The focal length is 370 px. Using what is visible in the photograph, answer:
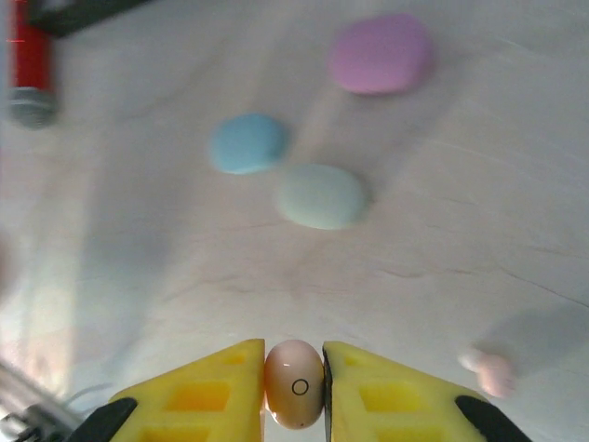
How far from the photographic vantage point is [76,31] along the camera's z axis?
0.42 m

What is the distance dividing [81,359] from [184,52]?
0.37 m

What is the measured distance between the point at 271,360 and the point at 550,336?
0.17 meters

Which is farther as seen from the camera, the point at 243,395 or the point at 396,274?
the point at 396,274

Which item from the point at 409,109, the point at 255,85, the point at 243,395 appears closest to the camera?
the point at 243,395

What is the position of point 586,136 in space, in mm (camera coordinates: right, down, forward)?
(144, -42, 180)

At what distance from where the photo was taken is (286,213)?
24.5cm

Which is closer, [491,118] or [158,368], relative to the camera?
[491,118]

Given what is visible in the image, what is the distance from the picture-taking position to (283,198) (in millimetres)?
246

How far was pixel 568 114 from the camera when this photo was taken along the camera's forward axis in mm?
184

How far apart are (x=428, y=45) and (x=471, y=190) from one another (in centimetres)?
8.4

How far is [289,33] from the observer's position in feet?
0.89

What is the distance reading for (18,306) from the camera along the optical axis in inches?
20.83

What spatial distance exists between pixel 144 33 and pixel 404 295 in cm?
35.2

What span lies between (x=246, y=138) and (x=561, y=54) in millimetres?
188

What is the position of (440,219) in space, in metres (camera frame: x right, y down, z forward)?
(0.086, -0.001, 0.216)

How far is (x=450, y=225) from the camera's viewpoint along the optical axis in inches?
8.41

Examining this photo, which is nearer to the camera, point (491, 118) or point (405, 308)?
point (491, 118)

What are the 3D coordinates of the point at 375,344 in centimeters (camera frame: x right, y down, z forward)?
(5.3, 8.1, 23.8)

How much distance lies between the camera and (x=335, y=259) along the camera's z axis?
25.4 cm

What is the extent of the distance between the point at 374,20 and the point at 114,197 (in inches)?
12.49

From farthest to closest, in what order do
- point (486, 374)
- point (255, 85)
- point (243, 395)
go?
point (255, 85) → point (486, 374) → point (243, 395)

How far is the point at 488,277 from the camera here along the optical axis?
0.667 ft
